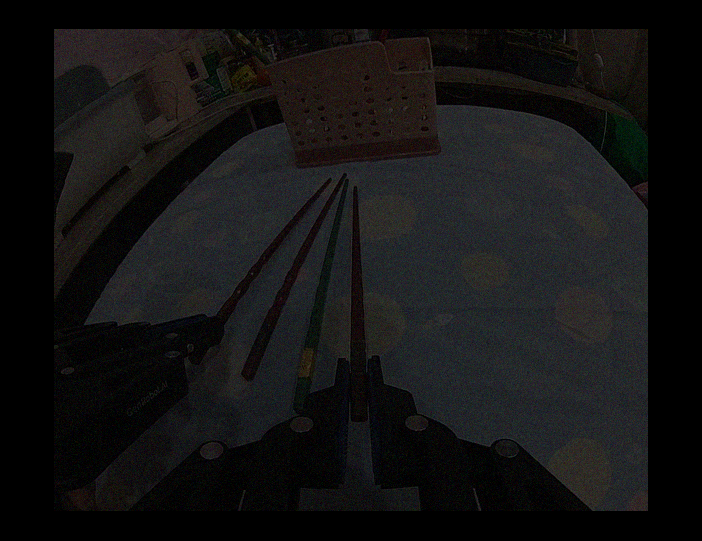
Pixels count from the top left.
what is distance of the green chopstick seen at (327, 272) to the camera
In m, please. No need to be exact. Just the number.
0.22
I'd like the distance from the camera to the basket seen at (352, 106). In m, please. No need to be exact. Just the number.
0.29
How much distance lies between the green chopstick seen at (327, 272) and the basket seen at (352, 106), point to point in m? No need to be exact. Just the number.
0.20
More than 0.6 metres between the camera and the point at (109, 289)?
No.
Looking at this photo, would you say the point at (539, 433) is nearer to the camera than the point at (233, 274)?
Yes.
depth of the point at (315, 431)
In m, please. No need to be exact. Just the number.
0.07
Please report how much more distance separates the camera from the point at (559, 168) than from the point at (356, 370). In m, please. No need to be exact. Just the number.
0.15
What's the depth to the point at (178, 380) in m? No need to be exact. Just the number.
0.10
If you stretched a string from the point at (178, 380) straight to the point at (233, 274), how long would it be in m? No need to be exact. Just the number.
0.15
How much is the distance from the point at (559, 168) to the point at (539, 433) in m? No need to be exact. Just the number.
0.30
